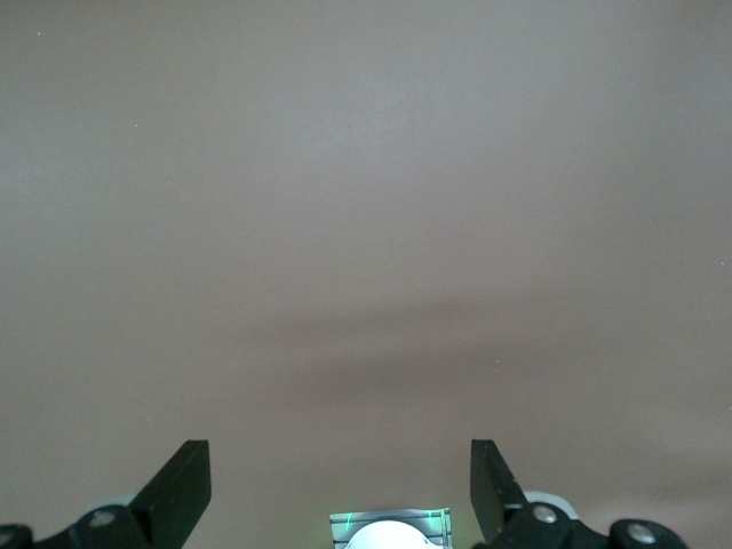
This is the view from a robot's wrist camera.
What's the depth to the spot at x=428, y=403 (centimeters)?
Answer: 67.3
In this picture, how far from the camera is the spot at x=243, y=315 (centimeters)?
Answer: 65.8
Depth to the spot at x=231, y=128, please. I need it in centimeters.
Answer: 60.3
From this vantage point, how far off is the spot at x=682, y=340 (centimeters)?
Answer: 63.5
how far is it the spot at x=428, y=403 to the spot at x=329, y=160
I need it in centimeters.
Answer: 38.4
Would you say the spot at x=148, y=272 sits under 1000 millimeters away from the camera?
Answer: Yep
